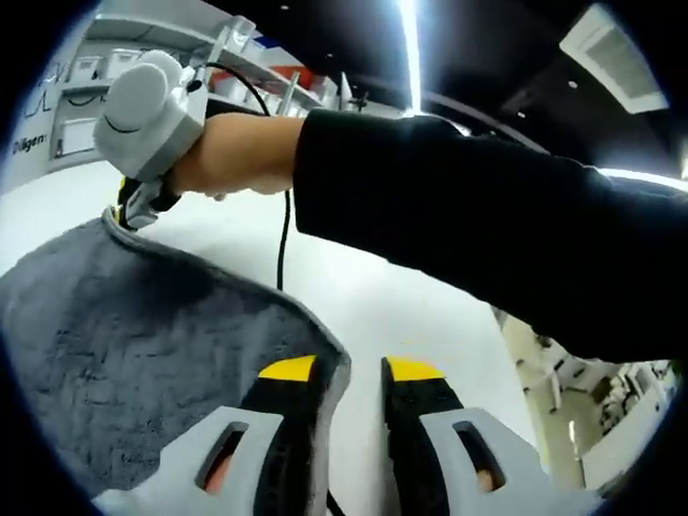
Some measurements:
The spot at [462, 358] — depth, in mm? The camera is 170 mm from the spot at [462, 358].
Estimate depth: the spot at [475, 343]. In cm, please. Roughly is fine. Roughly 20 cm.
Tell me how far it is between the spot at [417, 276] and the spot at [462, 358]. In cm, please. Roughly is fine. I'd say 15 cm.
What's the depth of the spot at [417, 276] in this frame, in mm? The spot at [417, 276] sits about 304 mm away.
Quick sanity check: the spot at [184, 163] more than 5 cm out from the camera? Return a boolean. true
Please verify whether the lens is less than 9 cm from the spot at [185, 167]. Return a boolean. false
